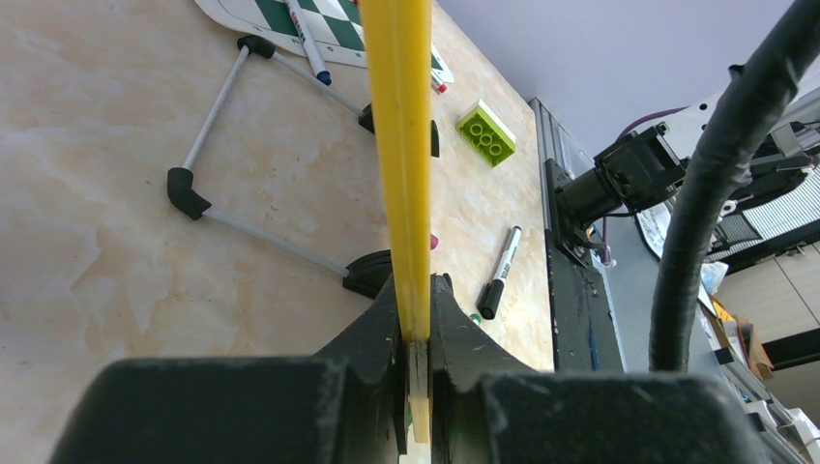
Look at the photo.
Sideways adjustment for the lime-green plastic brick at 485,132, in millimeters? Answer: 76 mm right
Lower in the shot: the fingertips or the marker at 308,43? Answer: the fingertips
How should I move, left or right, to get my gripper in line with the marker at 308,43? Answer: left
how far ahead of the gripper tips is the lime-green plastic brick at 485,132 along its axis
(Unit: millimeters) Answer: 304 mm
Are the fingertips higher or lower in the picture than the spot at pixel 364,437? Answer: higher
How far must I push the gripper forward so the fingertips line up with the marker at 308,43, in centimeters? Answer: 23.7 cm
